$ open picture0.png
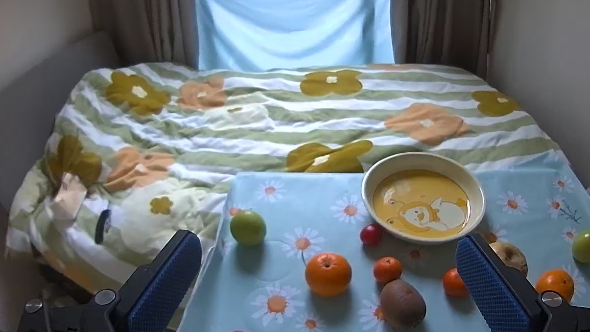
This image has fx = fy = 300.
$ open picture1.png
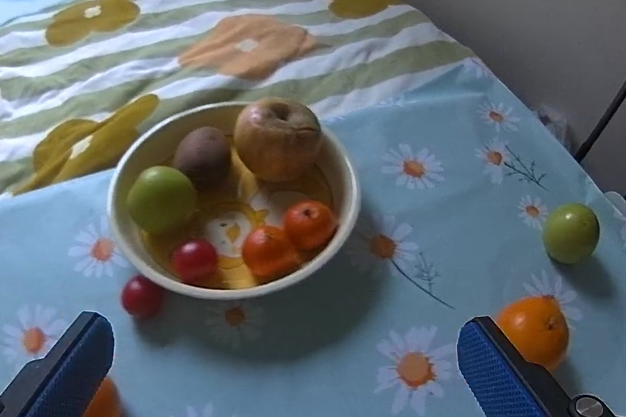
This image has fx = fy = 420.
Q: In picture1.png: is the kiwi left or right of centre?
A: left
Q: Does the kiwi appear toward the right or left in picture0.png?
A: right
